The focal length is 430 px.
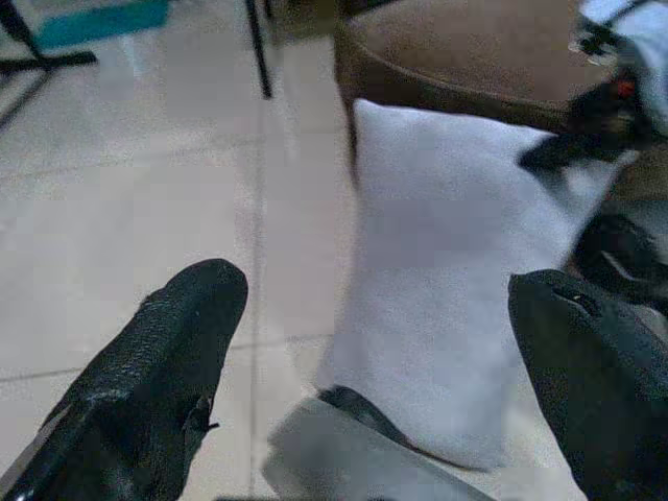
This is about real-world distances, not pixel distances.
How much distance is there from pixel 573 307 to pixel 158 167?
3.270 feet

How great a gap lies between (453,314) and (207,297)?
1.379 feet

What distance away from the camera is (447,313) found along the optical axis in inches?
18.44

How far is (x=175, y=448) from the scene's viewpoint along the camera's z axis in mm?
68

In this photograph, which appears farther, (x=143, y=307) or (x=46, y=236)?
(x=46, y=236)

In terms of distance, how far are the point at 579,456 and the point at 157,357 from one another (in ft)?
0.243

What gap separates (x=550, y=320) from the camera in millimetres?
83

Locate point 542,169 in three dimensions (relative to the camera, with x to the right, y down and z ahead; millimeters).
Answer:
(183, -77, 382)

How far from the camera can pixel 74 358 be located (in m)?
0.669

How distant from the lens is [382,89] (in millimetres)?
531

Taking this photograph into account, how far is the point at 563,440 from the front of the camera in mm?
80

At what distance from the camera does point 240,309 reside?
9.9cm

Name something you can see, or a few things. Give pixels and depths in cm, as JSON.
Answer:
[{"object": "pillow", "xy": [459, 262], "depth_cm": 44.0}]

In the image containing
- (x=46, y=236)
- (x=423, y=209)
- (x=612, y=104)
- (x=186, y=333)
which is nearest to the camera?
(x=186, y=333)

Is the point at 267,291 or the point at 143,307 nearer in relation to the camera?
the point at 143,307

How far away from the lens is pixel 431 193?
429 millimetres

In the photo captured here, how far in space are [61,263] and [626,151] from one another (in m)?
0.903

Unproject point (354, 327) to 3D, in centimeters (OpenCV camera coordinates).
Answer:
(1.7, 9.7, 55.5)
